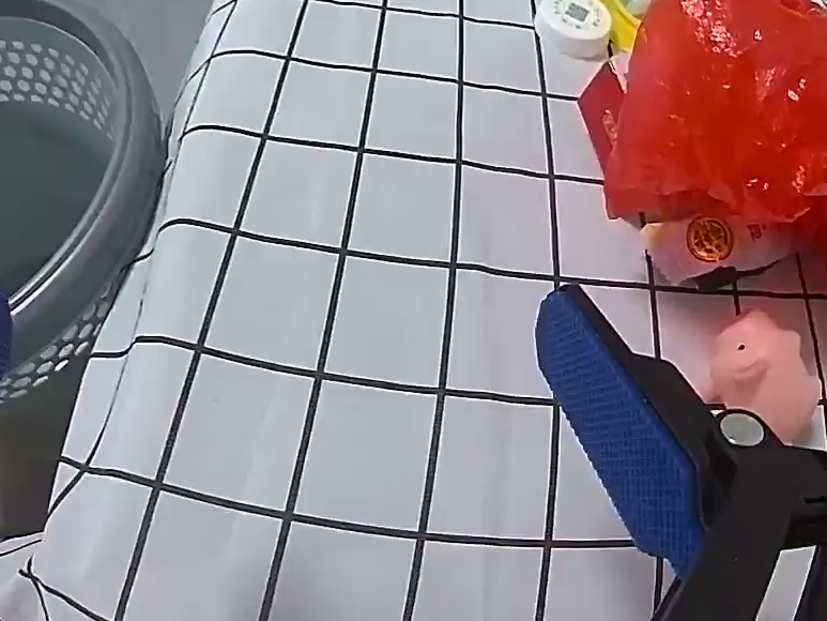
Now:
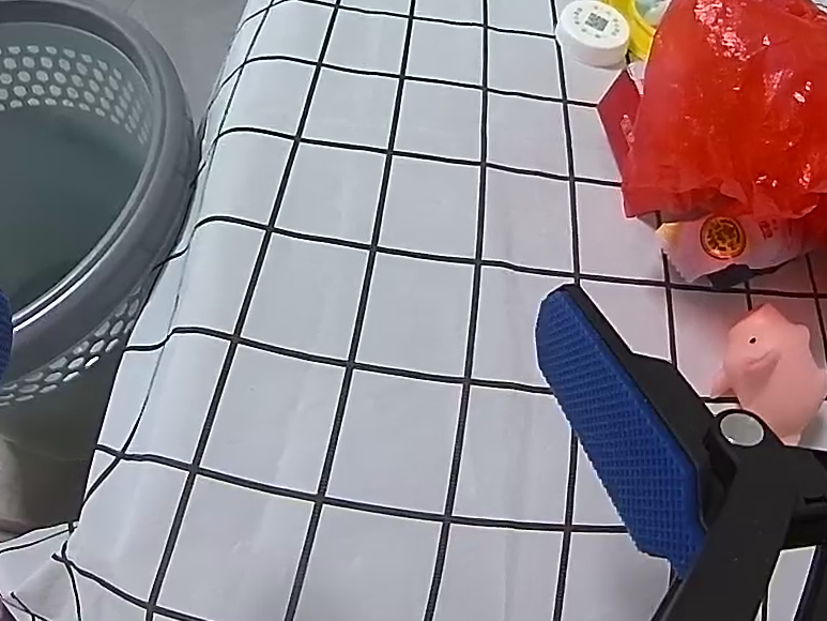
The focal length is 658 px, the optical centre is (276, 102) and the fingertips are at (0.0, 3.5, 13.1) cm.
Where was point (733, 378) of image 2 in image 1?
[721, 386]
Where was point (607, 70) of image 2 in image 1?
[588, 62]
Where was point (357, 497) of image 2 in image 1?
[327, 513]
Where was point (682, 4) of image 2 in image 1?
out of view
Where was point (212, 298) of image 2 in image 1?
[176, 305]
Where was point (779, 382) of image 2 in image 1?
[769, 390]
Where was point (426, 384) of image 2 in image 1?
[398, 395]
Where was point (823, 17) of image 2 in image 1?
[816, 10]
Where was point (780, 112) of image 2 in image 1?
[773, 111]
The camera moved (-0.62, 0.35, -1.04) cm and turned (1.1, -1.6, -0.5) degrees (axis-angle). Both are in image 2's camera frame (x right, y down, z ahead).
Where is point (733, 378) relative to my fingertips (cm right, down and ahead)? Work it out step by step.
Match in image 1: (721, 386)
Lens distortion: large, but it mostly cancels out here
Corrected for the turn = (721, 386) rotated by (-1.1, 1.6, 0.5) degrees = (750, 411)
Parallax in y = 411 - 378 = 33 px
Pixels from centre = 411 - 102 = 309 px
Depth = (focal length · move down - pixels from centre · move ahead) / parallax = (658 · 0.35 - 309 · (-1.04)) / 33 = (230.3 - (-321.36)) / 33 = 551.66 / 33 = 16.7 cm
Right of the camera ≈ 15.4 cm
Down from the camera ≈ 9.3 cm
Offset = (right, down, depth) - fingertips = (15.4, 9.3, 16.7) - (0.0, 3.5, 13.1) = (15.4, 5.8, 3.6) cm
If I closed now, would that point be between the fingertips? no
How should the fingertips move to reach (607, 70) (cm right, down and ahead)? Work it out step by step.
Match in image 1: (588, 62)
Lens distortion: too large to triangulate
Estimated depth ≈ 29.5 cm
Right of the camera ≈ 16.3 cm
Down from the camera ≈ -1.6 cm
Offset = (right, down, depth) - fingertips = (16.3, -1.6, 29.5) - (0.0, 3.5, 13.1) = (16.3, -5.1, 16.4) cm
If I closed now, would that point be between the fingertips? no
